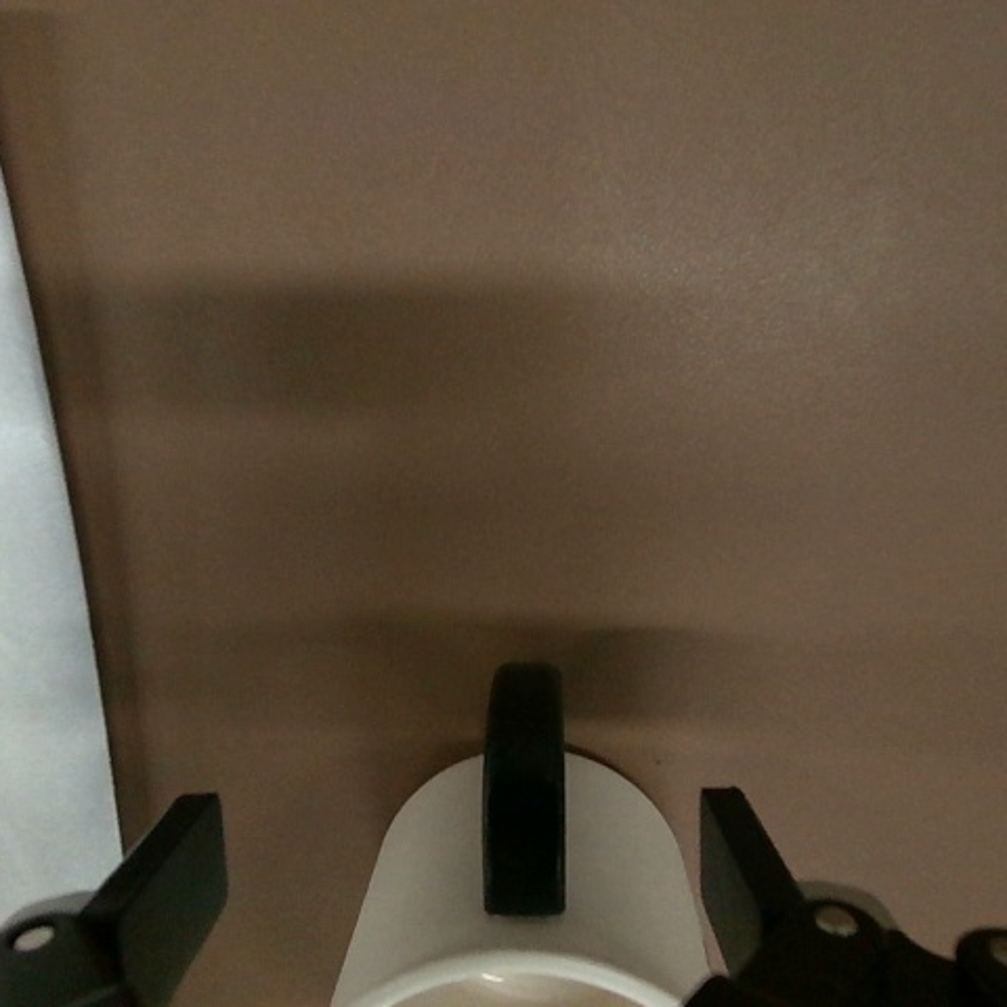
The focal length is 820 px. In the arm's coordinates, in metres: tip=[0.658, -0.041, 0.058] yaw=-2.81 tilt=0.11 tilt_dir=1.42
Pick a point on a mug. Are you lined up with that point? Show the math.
Mug: at (525, 901)
Where the gripper would land: (485, 679)
Offset right in the picture ≈ 0.013 m
Offset up in the picture ≈ -0.015 m
Picture right, in the arm's axes = (cos(yaw), sin(yaw)) = (cos(-2.81), sin(-2.81)) = (-0.946, -0.326)
Picture up, in the arm's axes = (-sin(yaw), cos(yaw)) = (0.326, -0.946)
Move = offset right * picture right + offset up * picture up = 0.013 * (-0.946, -0.326) + (-0.015) * (0.326, -0.946) = (-0.017, 0.010) m
Target = tip + move = (0.658, -0.041) + (-0.017, 0.010) = (0.641, -0.031) m
Distance to move = sqrt((-0.017)^2 + 0.010^2) = 0.01972 m
Lined up (within 0.02 m)? 0.01972 < 0.02, so yes
